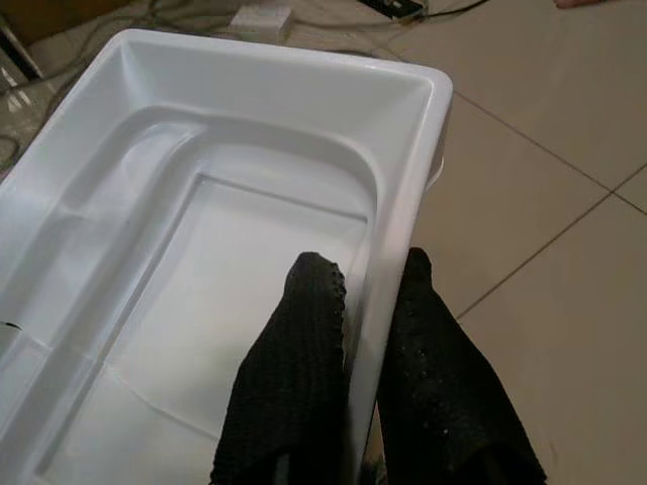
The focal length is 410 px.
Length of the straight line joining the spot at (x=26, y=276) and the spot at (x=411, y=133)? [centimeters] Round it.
roughly 12 cm
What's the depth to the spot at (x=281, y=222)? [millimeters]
roughly 132 mm
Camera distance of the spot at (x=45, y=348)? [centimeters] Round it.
roughly 12 cm
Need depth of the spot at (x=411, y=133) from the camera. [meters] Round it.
roughly 0.10 m
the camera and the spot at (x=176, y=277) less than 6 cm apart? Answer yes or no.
no
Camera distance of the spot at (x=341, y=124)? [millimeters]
roughly 116 mm
